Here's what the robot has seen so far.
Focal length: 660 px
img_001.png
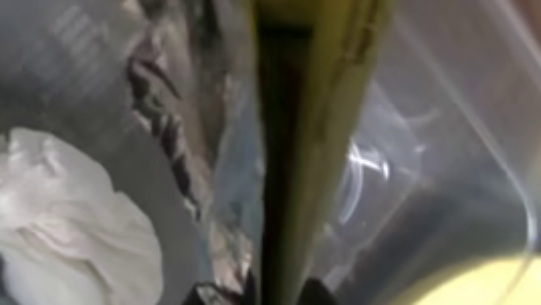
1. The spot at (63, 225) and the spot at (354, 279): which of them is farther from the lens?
spot at (354, 279)
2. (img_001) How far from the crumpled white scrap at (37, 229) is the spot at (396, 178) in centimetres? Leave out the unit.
13.7
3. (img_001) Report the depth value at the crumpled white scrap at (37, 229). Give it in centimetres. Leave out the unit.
16.9
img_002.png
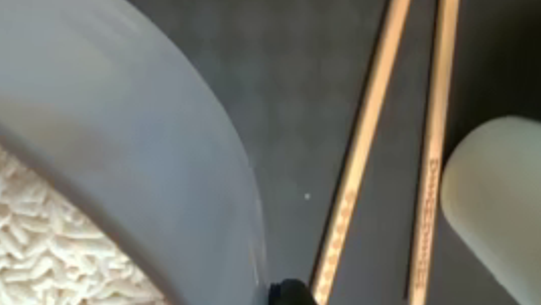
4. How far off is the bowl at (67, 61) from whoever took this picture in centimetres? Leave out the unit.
7.8
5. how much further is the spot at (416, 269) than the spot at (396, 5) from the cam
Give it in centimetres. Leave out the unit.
5.3
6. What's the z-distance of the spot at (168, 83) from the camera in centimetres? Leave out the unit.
9.6
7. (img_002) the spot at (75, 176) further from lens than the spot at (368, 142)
no
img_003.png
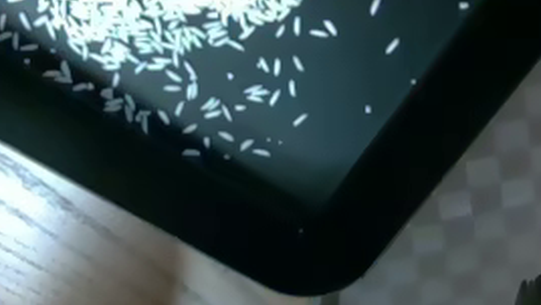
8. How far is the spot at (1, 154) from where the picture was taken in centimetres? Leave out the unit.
24.6
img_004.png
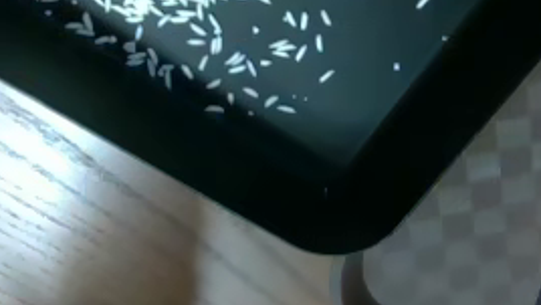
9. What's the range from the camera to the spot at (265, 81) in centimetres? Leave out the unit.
23.7
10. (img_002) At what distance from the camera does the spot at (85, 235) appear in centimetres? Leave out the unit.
11.7
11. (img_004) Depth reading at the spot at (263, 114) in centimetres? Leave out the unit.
24.3
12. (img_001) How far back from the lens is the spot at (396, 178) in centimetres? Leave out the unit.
25.3
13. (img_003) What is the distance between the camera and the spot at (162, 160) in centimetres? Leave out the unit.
24.5
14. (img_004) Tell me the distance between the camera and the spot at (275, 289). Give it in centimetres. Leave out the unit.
28.2
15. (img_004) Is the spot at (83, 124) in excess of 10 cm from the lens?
yes
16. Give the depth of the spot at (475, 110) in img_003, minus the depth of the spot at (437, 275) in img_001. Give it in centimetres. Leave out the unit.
-4.7
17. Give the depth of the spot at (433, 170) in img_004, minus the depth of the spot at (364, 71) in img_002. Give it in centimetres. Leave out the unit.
-3.7
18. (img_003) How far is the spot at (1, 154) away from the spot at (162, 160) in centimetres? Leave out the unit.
6.2
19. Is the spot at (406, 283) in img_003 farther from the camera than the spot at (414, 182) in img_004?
yes
